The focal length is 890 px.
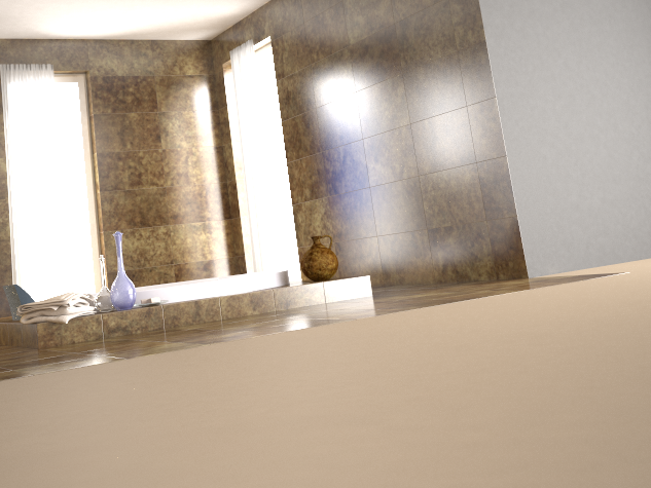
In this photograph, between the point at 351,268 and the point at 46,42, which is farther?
the point at 46,42

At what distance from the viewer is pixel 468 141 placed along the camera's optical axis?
18.4 ft

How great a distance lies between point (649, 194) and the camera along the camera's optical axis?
5935 mm

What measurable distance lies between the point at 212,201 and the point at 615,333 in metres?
6.42

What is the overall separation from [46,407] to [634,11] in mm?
5119

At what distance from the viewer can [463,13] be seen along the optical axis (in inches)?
216

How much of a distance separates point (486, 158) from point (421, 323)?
93.9 inches

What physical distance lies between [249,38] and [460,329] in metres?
5.52

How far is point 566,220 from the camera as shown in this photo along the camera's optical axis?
5527 mm

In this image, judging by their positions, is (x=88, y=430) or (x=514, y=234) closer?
(x=88, y=430)

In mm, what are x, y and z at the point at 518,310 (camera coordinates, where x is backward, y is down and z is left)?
(-3334, 227, -689)

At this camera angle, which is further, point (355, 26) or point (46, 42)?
point (46, 42)

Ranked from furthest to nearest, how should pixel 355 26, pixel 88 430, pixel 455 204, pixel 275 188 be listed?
pixel 275 188, pixel 355 26, pixel 455 204, pixel 88 430

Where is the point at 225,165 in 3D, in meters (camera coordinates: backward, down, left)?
(-8.59, -0.75, 0.96)

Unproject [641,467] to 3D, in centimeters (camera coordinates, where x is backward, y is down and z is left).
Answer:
(-112, 25, -36)

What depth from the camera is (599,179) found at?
571 cm

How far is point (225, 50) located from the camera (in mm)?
8348

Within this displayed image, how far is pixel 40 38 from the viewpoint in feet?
25.3

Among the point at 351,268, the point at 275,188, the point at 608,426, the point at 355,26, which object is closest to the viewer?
the point at 608,426

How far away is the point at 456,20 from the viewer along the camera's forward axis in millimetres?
5540

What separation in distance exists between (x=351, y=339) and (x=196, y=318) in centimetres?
202

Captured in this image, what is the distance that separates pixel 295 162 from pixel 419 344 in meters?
4.91

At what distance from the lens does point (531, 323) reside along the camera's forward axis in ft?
9.39
